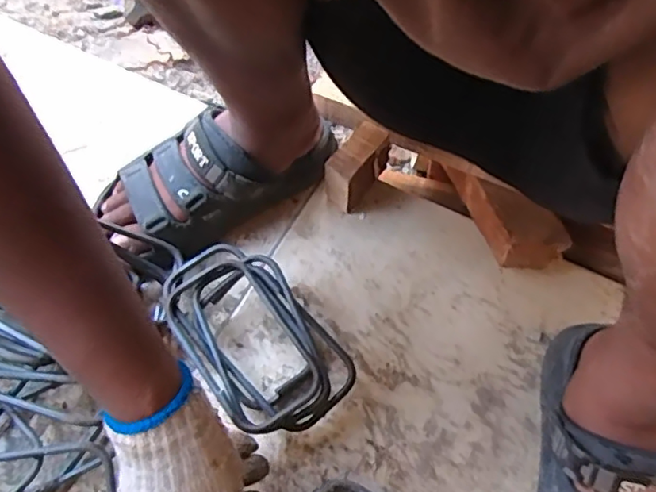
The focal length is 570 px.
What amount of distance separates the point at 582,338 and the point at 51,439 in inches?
17.91

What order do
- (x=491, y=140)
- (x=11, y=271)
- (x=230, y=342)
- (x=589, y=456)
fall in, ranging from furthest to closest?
(x=230, y=342) → (x=491, y=140) → (x=589, y=456) → (x=11, y=271)

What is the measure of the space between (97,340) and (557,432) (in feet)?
1.084

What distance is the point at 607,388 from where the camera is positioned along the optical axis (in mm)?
384

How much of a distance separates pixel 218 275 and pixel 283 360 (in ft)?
0.312

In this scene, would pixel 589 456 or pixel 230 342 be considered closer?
pixel 589 456

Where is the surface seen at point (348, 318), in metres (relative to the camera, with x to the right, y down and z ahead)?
(0.019, 0.067, 0.531)

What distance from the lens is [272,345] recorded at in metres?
0.516

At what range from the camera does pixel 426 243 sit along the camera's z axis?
57.1cm

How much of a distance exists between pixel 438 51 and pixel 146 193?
359 millimetres

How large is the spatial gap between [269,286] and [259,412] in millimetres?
106

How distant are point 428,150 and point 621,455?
1.092 ft

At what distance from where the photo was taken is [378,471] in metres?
0.462

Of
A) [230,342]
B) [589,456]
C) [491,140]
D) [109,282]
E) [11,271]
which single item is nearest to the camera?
[11,271]

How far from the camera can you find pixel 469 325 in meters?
0.530

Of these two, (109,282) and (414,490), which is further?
(414,490)

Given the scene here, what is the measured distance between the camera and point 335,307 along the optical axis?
0.536 metres

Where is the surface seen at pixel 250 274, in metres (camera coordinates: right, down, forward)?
(-0.067, 0.025, 0.496)

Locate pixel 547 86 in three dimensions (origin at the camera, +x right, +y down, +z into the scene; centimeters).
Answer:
(9.2, -6.7, 23.9)

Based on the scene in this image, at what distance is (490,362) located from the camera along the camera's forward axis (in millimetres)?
513

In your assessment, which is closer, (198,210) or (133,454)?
(133,454)

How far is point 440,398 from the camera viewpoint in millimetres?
495

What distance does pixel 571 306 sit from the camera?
0.546 meters
